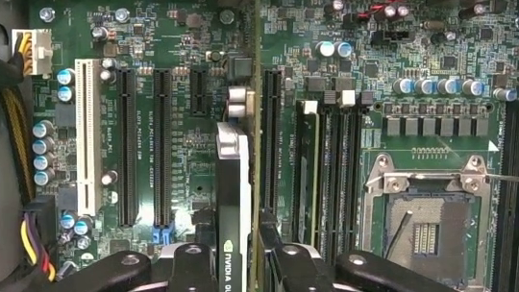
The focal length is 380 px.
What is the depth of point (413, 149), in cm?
22.1
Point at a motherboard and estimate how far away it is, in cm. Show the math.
Position in the image: (382, 118)
Edges: (35, 137), (503, 140)
Span in the image = sqrt((503 - 35)^2 + (140 - 137)^2) = 468 px
True span: about 27.3 cm
Distance from the camera = focal length * true span / span in the image = 380 * 27.3 / 468 = 22.2 cm
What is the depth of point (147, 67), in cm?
21.5
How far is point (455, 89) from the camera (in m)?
0.213
